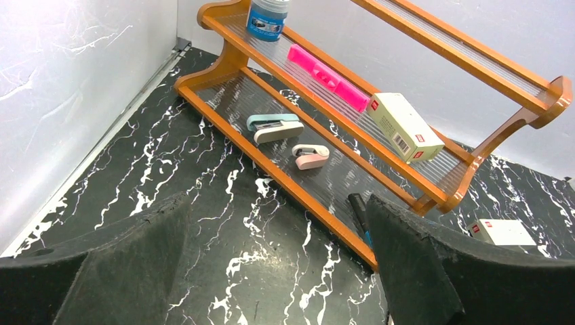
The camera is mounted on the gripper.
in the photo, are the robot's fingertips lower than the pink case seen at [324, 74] yes
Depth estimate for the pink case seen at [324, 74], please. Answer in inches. 18.1 inches
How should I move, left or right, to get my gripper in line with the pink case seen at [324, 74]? right
